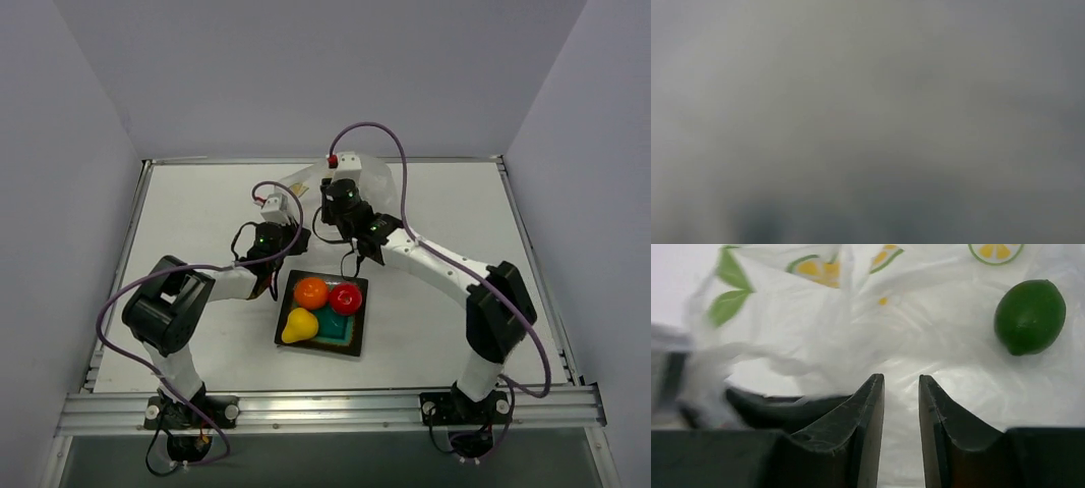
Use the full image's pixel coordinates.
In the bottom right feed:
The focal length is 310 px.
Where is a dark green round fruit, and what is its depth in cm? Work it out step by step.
Position in the image: (1029, 316)
Opposite edges: (998, 338), (1061, 296)
Span in the image = sqrt((1061 - 998)^2 + (338 - 296)^2) = 76 px
Physical span ≈ 7.4 cm
Distance = focal length * physical span / span in the image = 310 * 7.4 / 76 = 30.2 cm
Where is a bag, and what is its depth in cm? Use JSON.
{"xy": [911, 300], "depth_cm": 37.0}
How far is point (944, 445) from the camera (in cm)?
7.3
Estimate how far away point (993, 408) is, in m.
0.324
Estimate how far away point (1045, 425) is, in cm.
31.2
